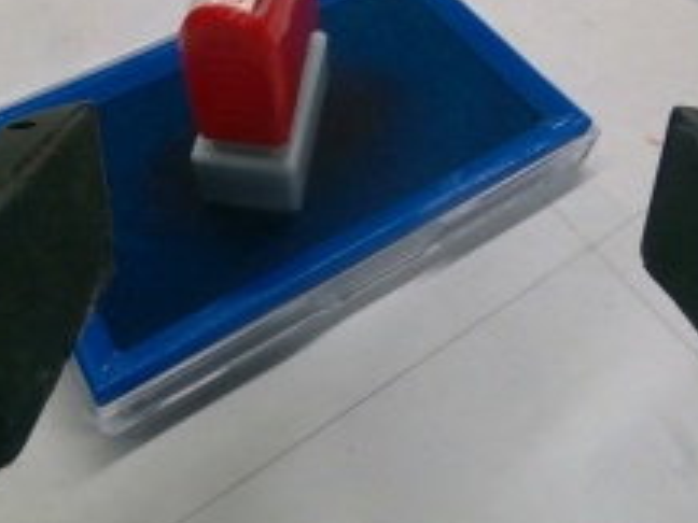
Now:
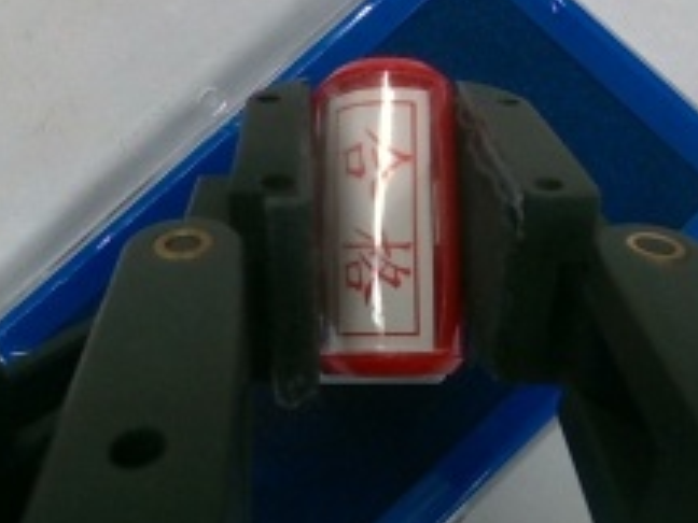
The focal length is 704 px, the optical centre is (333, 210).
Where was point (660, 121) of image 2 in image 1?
[509, 74]
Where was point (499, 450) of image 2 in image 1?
[351, 253]
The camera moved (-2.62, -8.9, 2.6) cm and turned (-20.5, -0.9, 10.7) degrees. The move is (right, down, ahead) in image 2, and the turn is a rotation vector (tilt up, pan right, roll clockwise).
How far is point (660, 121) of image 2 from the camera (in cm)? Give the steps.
In image 1: (509, 74)
Lens distortion: small
With the camera's turn undone = (509, 74) rotated by (20.5, 0.9, -10.7) degrees = (491, -259)
Parallax in y = -259 - 121 = -380 px
Pixels from centre = -259 - 210 = -469 px
Depth = (focal length · move down - pixels from centre · move ahead) / parallax = (704 · (-8.9) - (-469) · 2.6) / (-380) = (-6265.6 - (-1219.4)) / (-380) = -5046.2 / (-380) = 13.3 cm
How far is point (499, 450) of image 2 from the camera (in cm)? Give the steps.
In image 1: (351, 253)
Lens distortion: small
With the camera's turn undone = (351, 253) rotated by (20.5, 0.9, -10.7) degrees = (347, -9)
Parallax in y = -9 - 450 = -459 px
Pixels from centre = -9 - 210 = -219 px
Depth = (focal length · move down - pixels from centre · move ahead) / parallax = (704 · (-8.9) - (-219) · 2.6) / (-459) = (-6265.6 - (-569.4)) / (-459) = -5696.2 / (-459) = 12.4 cm
